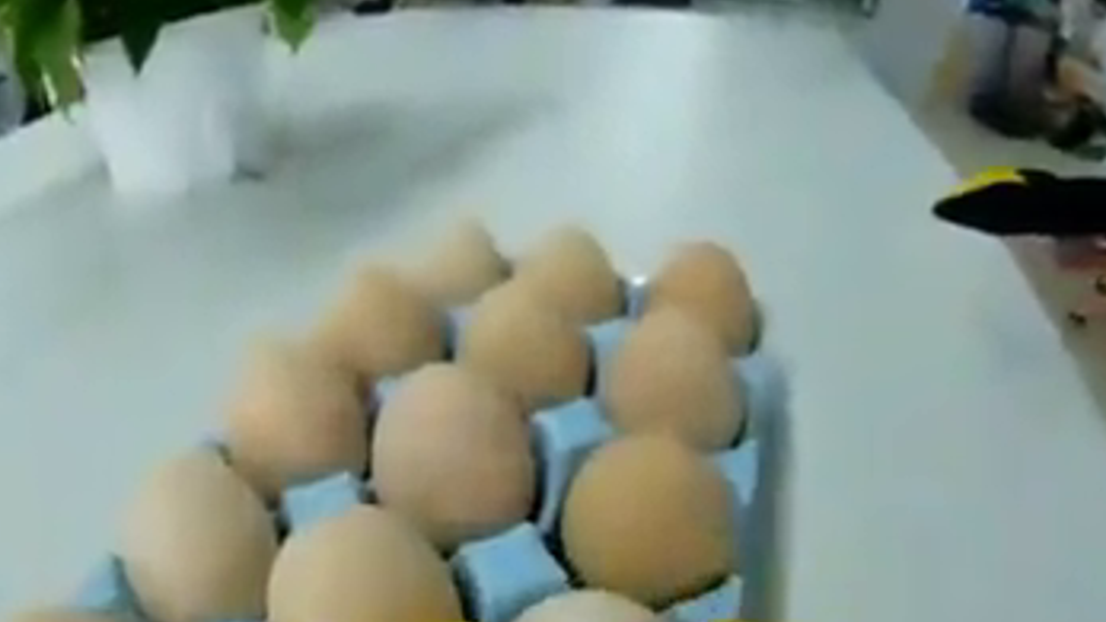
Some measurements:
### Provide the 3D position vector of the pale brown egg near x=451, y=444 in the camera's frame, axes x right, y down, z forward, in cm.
[-2.8, 3.0, 14.8]

